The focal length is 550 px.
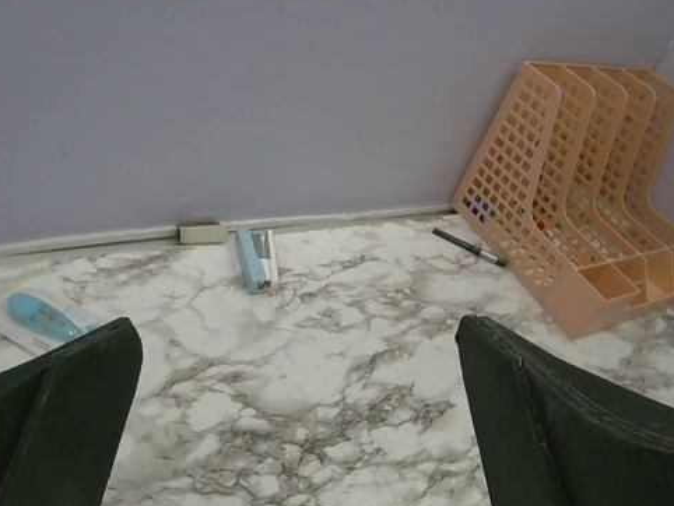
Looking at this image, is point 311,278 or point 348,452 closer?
point 348,452

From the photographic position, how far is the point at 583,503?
0.080 m

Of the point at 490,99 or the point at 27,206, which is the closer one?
the point at 27,206

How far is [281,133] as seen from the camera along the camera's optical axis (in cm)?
72.9

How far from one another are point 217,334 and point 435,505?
0.305 metres

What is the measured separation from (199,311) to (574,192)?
0.672m

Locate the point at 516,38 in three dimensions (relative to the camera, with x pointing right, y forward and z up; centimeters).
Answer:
(25.8, 79.5, 30.9)

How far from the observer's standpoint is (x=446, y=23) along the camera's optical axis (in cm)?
71.9

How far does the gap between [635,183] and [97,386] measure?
1090 mm

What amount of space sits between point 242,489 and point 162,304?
0.803 feet

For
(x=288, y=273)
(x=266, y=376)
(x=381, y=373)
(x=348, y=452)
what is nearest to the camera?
(x=348, y=452)

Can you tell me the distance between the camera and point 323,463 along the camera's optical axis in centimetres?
56.4

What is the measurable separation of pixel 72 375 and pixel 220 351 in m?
0.537

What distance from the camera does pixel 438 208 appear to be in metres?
0.976

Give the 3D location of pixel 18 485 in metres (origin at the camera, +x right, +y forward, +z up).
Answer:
(-0.053, 0.088, -0.038)

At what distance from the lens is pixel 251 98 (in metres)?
0.669

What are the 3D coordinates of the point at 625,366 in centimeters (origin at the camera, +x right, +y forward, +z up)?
(42.4, 80.7, -16.8)

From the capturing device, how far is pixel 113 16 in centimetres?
53.4

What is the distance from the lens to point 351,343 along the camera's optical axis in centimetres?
69.4

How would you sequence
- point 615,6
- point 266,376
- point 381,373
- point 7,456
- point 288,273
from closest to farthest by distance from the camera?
point 7,456, point 266,376, point 381,373, point 288,273, point 615,6

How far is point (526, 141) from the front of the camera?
0.843m

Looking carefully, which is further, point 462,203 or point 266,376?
point 462,203

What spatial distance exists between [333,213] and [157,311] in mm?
337
